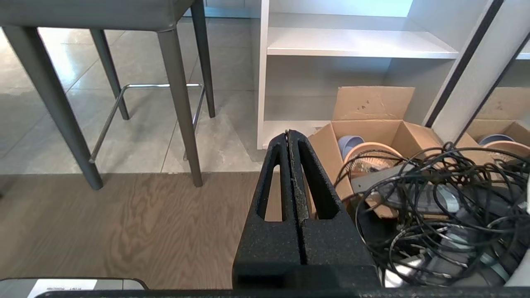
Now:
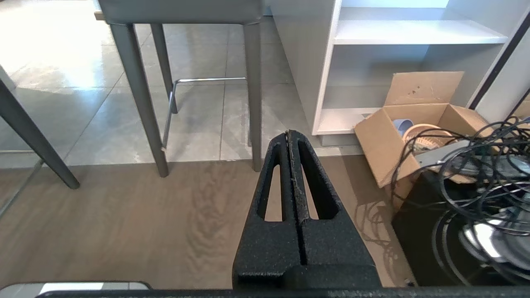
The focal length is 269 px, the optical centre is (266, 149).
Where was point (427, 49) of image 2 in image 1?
[389, 61]
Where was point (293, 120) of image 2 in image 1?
[249, 131]
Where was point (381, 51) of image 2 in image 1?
[342, 60]
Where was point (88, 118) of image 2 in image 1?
[33, 122]
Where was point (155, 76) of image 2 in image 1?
hidden
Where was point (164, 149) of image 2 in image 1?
[92, 160]
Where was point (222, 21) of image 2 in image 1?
[130, 28]
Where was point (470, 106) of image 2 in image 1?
[426, 124]
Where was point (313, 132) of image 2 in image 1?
[258, 146]
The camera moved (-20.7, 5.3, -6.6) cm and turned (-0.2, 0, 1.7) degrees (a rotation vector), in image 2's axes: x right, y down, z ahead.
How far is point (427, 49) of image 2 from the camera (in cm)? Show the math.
Match in image 1: (389, 61)
Lens distortion: small
Corrected for the turn = (389, 61) rotated by (0.2, 0, -1.7) degrees = (386, 56)
Parallax in x = 386 − 427 = -41 px
Pixels from centre = 386 − 266 = 120 px
Depth = (focal length × move right − pixels from centre × move ahead) / parallax = (269 × (-20.7) − 120 × (-6.6)) / (-41) = (-5568.3 − (-792)) / (-41) = -4776.3 / (-41) = 116.5 cm
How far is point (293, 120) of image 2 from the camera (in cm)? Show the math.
Match in image 1: (249, 131)
Lens distortion: small
Corrected for the turn = (249, 131) rotated by (0.2, 0, -1.7) degrees = (248, 131)
Parallax in x = 248 − 293 = -45 px
Pixels from centre = 248 − 266 = -18 px
Depth = (focal length × move right − pixels from centre × move ahead) / parallax = (269 × (-20.7) − (-18) × (-6.6)) / (-45) = (-5568.3 − 118.8) / (-45) = -5687.1 / (-45) = 126.4 cm
